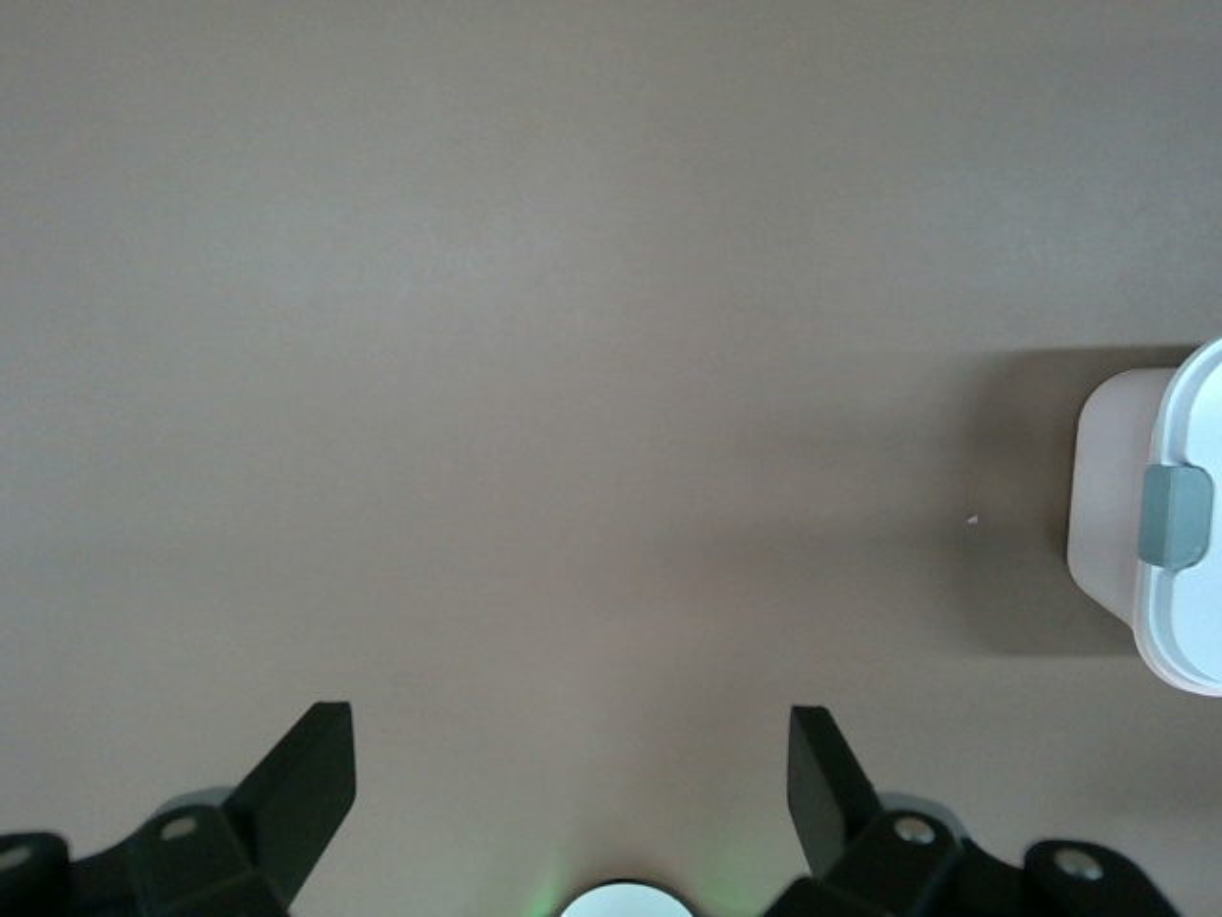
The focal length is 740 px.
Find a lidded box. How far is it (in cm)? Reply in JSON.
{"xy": [1169, 526], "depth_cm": 45.7}
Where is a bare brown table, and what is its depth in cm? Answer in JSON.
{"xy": [573, 344], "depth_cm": 61.0}
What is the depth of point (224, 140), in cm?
58.9
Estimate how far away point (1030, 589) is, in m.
0.64
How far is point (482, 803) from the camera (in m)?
0.69
